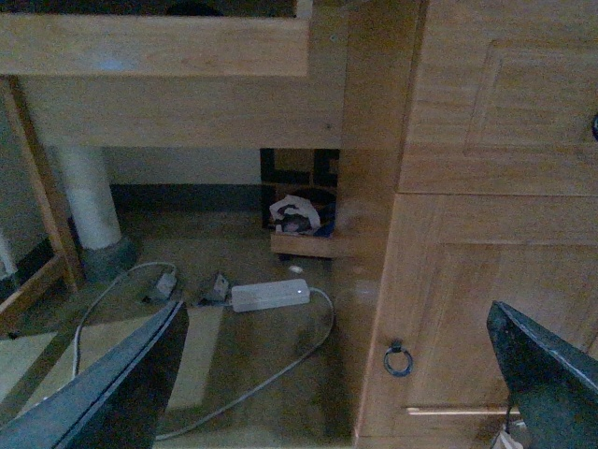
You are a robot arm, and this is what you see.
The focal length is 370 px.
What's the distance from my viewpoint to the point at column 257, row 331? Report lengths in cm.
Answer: about 89.5 cm
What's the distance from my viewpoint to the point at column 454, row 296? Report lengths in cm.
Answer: about 49.5 cm
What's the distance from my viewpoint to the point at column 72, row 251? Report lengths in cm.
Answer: about 96.5 cm
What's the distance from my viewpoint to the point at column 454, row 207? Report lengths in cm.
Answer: about 42.7 cm
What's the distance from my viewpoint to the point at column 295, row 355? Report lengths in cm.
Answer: about 84.9 cm
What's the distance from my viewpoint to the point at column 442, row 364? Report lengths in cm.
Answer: about 56.0 cm
